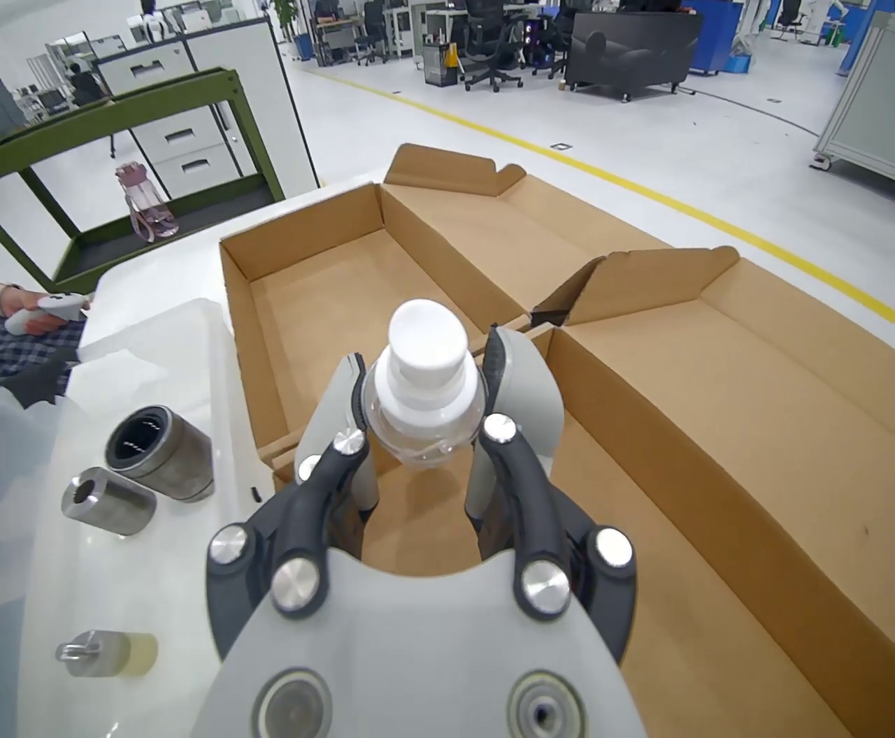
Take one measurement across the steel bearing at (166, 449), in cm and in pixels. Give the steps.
True size ≈ 5.3 cm
Opposite edges: (149, 488), (182, 418)
Size in the image = √((182 - 149)² + (488 - 418)²) = 77 px
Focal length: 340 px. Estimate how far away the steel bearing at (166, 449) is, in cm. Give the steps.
Distance from the camera = focal length · true size / size in the image = 340 · 5.3 / 77 = 23.4 cm
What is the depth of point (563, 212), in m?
0.467
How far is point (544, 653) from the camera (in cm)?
5.0
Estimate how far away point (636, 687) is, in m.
0.164
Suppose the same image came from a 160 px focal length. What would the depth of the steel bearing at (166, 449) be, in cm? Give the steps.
Distance from the camera = focal length · true size / size in the image = 160 · 5.3 / 77 = 11.0 cm
